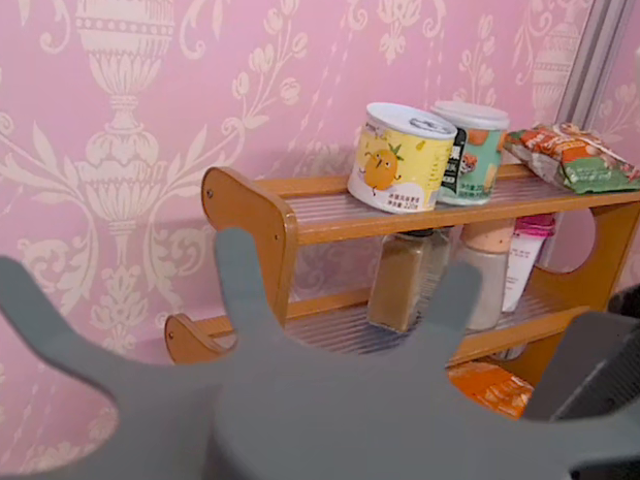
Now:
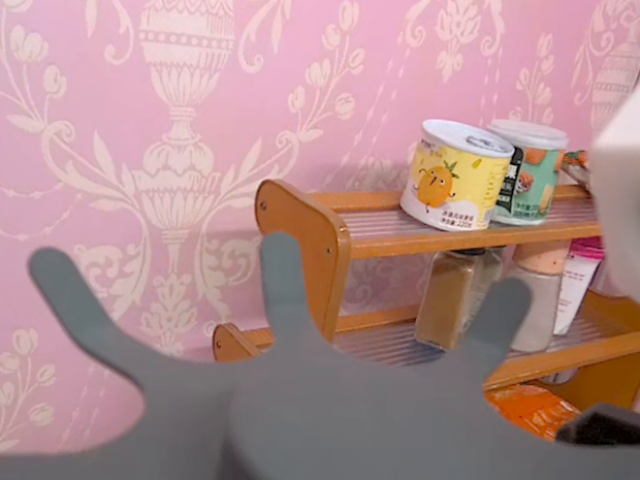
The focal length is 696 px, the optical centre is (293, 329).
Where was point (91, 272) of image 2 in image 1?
[37, 268]
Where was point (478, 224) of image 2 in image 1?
[424, 205]
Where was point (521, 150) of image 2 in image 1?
[464, 131]
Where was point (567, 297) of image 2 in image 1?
[514, 275]
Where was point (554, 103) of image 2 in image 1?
[497, 84]
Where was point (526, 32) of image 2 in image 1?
[467, 14]
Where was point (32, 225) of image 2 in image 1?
out of view
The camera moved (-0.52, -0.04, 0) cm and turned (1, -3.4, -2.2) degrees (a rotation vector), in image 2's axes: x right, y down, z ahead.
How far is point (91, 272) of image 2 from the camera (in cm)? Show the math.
Same point in image 1: (37, 268)
Lens distortion: small
Without the rotation = (37, 268) rotated by (-1, 3.4, 2.2) degrees = (85, 273)
Shift in x = 85 - 91 = -6 px, too small to triangulate
Estimated depth: about 60.4 cm
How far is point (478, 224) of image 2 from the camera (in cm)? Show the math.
Same point in image 1: (424, 205)
Lens distortion: small, but non-square pixels can throw off triangulation
Estimated depth: about 55.2 cm
